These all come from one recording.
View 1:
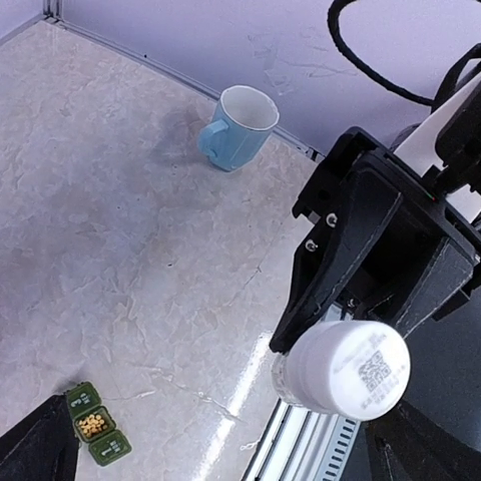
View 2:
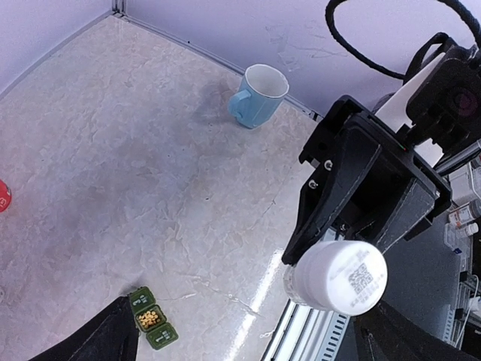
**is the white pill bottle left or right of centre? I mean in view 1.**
right

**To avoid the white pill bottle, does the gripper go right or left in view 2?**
left

